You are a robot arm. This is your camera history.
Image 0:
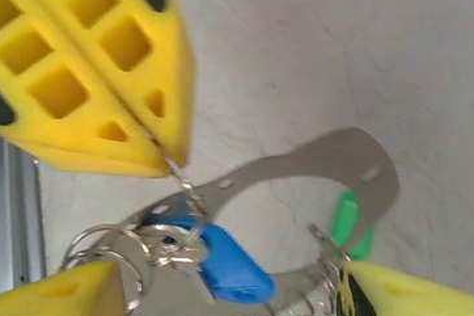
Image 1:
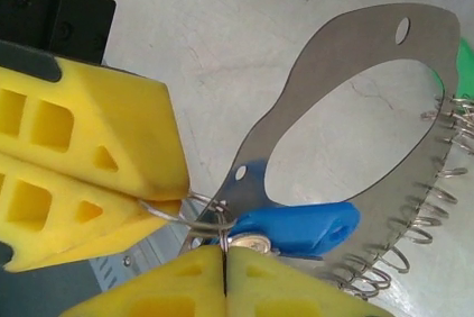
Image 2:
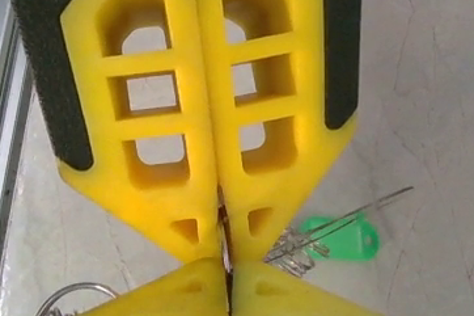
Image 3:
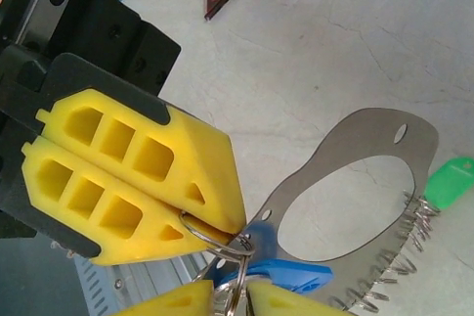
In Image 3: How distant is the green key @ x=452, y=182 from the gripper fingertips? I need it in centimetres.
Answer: It's 21.9cm.
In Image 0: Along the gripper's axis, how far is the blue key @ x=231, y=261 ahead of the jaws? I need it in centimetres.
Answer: Approximately 3.0cm.
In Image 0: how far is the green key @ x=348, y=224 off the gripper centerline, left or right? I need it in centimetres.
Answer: 7.1cm right, roughly.
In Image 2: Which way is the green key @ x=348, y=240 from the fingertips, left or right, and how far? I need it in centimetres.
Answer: Looks like 6.8cm right.
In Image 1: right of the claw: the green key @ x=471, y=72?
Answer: yep
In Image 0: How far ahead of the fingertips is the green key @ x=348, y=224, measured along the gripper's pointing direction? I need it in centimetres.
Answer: I'd say 16.6cm.
